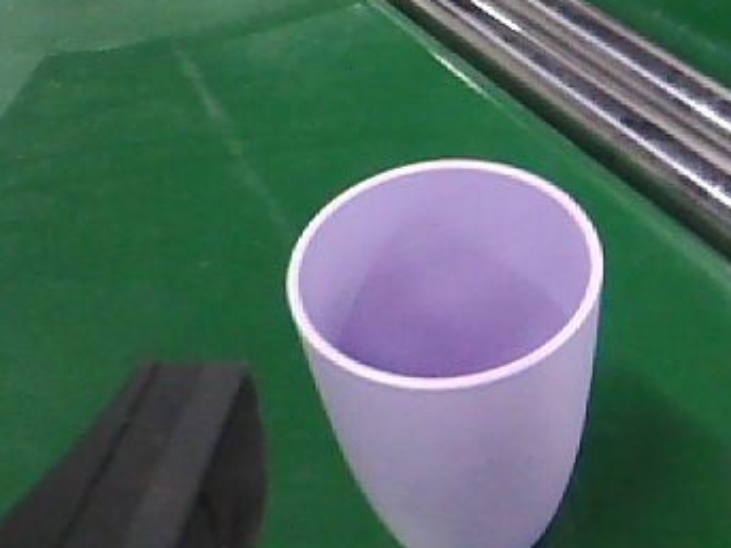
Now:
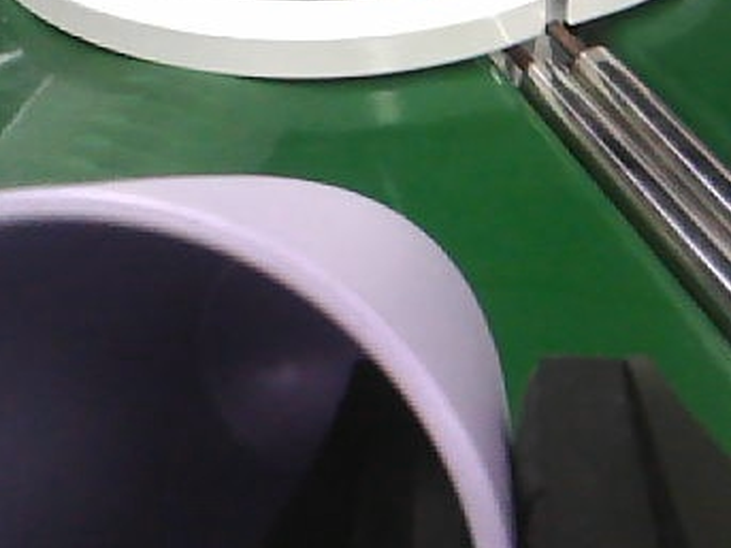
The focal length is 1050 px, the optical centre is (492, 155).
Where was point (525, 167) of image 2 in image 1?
[344, 28]
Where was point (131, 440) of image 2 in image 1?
out of view
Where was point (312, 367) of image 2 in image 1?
out of view
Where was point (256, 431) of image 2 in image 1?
out of view
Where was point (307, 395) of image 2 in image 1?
out of view
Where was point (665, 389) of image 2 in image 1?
on the gripper
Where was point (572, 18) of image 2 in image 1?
out of view
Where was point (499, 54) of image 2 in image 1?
out of view
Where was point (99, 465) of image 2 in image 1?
out of view
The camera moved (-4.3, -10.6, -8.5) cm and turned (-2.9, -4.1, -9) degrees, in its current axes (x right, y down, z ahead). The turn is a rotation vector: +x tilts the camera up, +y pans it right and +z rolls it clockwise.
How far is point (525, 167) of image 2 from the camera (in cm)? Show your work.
Match in image 1: (344, 28)
Lens distortion: small
With the camera's turn undone = (344, 28) rotated by (2.9, 4.1, 9) degrees = (445, -41)
Parallax in y = -41 - 167 = -208 px
Pixels from centre = -41 - 155 = -196 px
Depth = (focal length × move down - pixels from centre × move ahead) / parallax = (1050 × (-10.6) - (-196) × (-8.5)) / (-208) = (-11130 - 1666) / (-208) = -12796 / (-208) = 61.5 cm
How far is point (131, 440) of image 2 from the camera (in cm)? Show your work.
Match in image 1: out of view, so can't triangulate
Depth ≈ 16.5 cm
